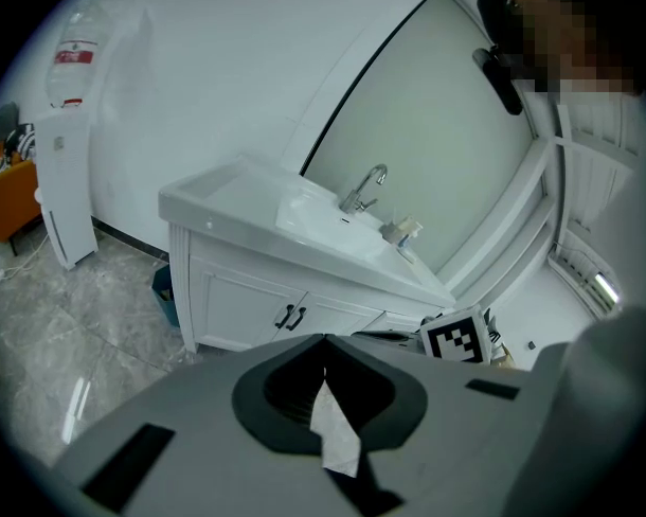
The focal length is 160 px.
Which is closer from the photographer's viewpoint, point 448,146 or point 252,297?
point 252,297

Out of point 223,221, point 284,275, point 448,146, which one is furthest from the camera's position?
point 448,146

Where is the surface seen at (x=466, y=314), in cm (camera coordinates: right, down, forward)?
(15.0, 5.8, 12.9)

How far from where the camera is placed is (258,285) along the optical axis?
36.6cm

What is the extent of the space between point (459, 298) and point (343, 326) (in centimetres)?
231.1

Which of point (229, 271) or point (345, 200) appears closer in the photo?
point (229, 271)

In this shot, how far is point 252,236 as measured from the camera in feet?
0.816

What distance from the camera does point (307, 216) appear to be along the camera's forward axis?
2.074 ft

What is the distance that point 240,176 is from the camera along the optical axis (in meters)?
0.408

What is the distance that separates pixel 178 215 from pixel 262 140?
21.35 inches

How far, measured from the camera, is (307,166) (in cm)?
75.5

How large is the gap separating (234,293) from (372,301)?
1.272 ft

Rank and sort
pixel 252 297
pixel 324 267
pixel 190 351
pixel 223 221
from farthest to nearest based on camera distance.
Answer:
pixel 190 351
pixel 252 297
pixel 324 267
pixel 223 221

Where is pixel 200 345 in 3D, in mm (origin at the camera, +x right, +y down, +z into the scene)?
(-613, 440, 627)

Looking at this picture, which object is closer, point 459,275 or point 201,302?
point 201,302

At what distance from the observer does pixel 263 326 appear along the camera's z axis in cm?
48.4

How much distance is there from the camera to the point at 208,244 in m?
0.275

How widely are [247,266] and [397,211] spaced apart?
981mm

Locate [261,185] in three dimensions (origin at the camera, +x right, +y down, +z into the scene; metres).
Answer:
(-0.195, -0.230, 0.461)

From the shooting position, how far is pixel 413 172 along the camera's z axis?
32.51 inches

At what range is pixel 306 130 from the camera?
54.6cm

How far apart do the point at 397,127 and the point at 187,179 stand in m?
0.958

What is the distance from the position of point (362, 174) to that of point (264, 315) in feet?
2.730
